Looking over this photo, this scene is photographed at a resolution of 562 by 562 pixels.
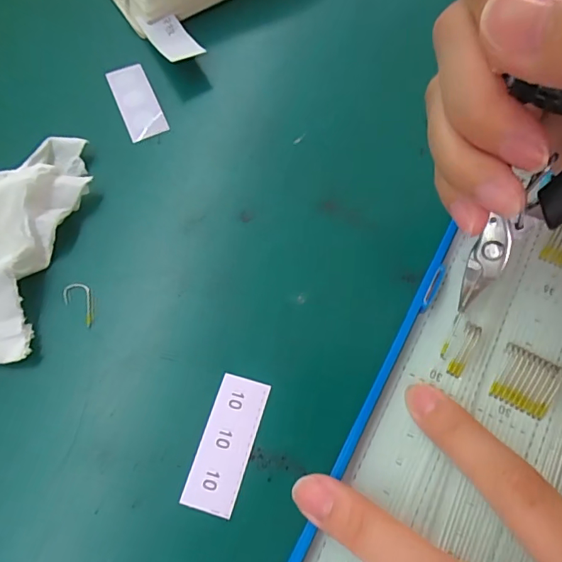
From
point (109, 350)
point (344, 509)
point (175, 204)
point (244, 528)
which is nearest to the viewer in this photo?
point (344, 509)

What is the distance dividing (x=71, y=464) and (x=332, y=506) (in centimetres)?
9.5

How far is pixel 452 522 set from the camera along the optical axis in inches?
5.77

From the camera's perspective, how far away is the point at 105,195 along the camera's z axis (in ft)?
0.693

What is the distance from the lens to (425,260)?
0.189 meters

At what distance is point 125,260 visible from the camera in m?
0.193

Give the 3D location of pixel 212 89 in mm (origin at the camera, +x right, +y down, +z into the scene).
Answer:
(-36, -100, 240)

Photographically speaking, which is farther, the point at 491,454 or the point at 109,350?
the point at 109,350

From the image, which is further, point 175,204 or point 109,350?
point 175,204

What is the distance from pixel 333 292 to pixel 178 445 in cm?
8.2

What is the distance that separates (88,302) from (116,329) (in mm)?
18

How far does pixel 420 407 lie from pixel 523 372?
0.040m

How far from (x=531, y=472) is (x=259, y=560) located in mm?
88

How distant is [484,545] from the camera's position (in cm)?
14.4

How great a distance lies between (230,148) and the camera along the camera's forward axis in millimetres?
215

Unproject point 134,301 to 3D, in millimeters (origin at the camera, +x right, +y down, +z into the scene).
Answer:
(-59, 8, 185)

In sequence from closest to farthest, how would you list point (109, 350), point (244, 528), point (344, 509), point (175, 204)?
point (344, 509) → point (244, 528) → point (109, 350) → point (175, 204)

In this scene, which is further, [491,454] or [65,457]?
[65,457]

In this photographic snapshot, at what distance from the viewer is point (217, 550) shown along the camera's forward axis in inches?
5.92

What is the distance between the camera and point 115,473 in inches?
6.30

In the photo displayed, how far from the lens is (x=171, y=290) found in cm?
18.5

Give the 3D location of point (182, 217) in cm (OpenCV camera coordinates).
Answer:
(-4.3, -2.8, 20.0)
